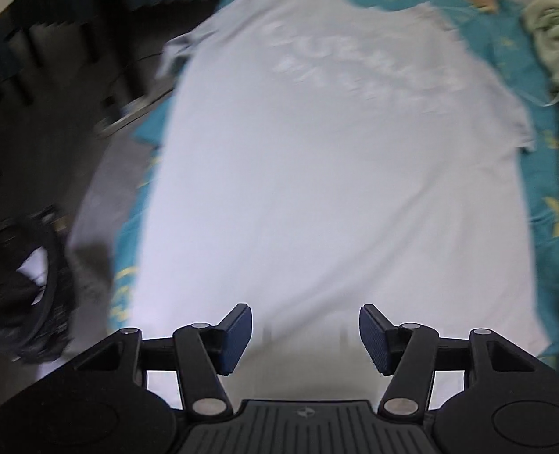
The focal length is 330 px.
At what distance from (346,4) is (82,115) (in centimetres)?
90.0

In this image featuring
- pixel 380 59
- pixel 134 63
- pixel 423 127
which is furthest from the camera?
pixel 134 63

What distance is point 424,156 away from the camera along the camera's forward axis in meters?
0.404

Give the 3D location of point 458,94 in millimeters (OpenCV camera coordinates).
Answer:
(293, -225, 456)

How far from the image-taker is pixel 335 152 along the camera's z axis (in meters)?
0.411

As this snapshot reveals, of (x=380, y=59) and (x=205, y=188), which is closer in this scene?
(x=205, y=188)

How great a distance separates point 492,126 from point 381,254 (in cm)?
30.4

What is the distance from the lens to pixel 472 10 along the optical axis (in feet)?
2.162

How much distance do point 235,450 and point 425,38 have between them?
26.77 inches

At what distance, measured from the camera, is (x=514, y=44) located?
62.4 centimetres

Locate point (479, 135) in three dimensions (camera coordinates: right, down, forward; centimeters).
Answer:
(30.4, -14.4, 42.3)

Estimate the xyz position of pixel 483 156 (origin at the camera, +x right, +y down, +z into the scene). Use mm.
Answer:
(298, -107, 408)

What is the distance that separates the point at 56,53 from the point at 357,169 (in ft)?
4.768

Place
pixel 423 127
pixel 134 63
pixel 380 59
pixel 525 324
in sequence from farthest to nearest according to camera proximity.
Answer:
pixel 134 63, pixel 380 59, pixel 423 127, pixel 525 324

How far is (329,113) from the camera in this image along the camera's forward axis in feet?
1.434

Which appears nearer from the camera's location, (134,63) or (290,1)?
(290,1)

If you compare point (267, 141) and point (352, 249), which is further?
point (267, 141)

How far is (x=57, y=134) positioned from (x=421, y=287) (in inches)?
45.36

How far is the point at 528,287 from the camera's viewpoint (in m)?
0.341

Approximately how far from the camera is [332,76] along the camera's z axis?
0.466 meters

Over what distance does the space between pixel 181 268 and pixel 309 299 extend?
144 millimetres

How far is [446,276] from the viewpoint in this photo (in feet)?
1.122

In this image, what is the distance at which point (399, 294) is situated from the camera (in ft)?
1.110
